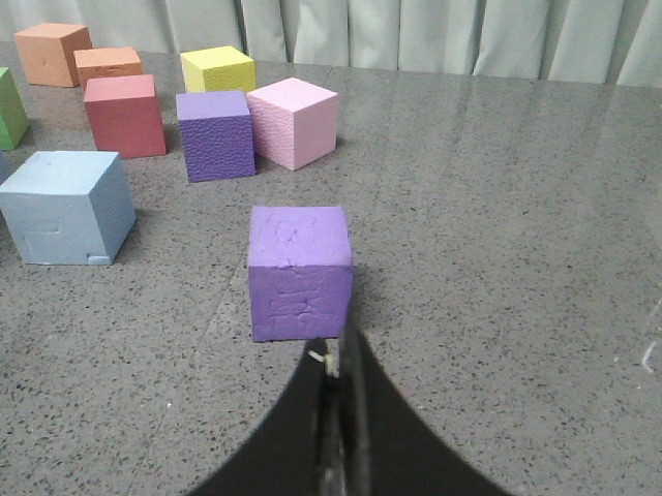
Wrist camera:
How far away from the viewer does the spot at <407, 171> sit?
19.1 inches
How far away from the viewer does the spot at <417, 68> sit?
28.2 inches
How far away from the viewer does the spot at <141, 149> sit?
19.2 inches
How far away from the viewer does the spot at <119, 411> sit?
10.5 inches
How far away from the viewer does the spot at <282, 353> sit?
11.8 inches
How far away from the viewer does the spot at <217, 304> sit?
13.1 inches
